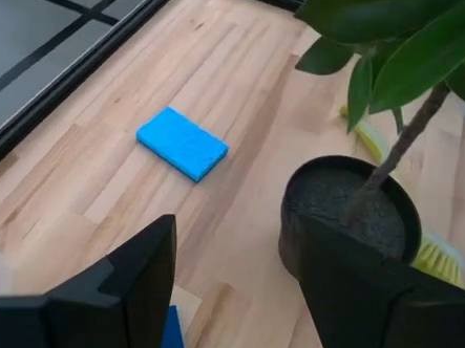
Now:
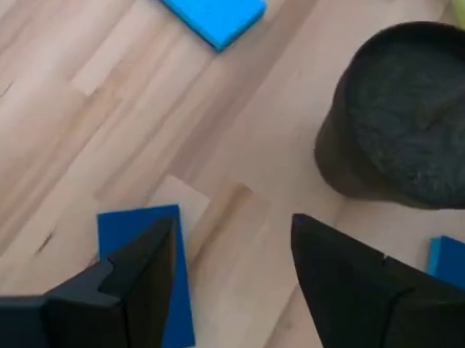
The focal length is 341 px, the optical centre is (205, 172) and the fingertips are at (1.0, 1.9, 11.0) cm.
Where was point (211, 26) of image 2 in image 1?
[189, 164]
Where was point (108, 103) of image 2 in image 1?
[114, 228]
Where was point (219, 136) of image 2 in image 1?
[204, 247]
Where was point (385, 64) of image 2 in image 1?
[312, 182]
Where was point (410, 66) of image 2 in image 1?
[330, 183]
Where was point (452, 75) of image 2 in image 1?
[359, 188]
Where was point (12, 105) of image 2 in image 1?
[37, 236]
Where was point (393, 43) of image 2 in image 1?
[316, 168]
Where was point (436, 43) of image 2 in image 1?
[345, 168]
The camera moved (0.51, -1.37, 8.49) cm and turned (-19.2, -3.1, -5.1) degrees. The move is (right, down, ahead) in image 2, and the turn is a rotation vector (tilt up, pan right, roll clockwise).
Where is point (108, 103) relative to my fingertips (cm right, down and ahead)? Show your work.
Same point in image 1: (114, 228)
Lens distortion: small
Corrected for the turn = (114, 228) rotated by (19.2, 3.1, 5.1) degrees = (134, 105)
Parallax in x = 134 - 108 = 26 px
Pixels from centre = 134 - 205 = -71 px
Depth = (focal length * move right - pixels from centre * move ahead) / parallax = (341 * 0.51 - (-71) * 8.49) / 26 = (173.91 - (-602.79)) / 26 = 776.7 / 26 = 29.9 cm
Right of the camera = (x - centre x) * depth / focal length = (108 - 205) * 29.9 / 341 = -8.5 cm
Down from the camera = (y - centre y) * depth / focal length = (103 - 172) * 29.9 / 341 = -6.1 cm
Offset = (right, down, depth) - fingertips = (-8.5, -6.1, 29.9) - (1.0, 1.9, 11.0) = (-9.5, -8.0, 18.9) cm
If I closed now, would that point be between the fingertips? no
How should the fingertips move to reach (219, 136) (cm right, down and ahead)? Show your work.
Same point in image 1: (204, 247)
Lens distortion: small
Corrected for the turn = (204, 247) rotated by (19.2, 3.1, 5.1) degrees = (221, 132)
Parallax in y = 132 - 136 = -4 px, too small to triangulate
Depth by eye: about 29.2 cm
Right of the camera = (x - centre x) * depth / focal length = (219 - 205) * 29.2 / 341 = 1.2 cm
Down from the camera = (y - centre y) * depth / focal length = (136 - 172) * 29.2 / 341 = -3.1 cm
Offset = (right, down, depth) - fingertips = (1.2, -3.1, 29.2) - (1.0, 1.9, 11.0) = (0.2, -5.0, 18.2) cm
If I closed now, would that point be between the fingertips? no
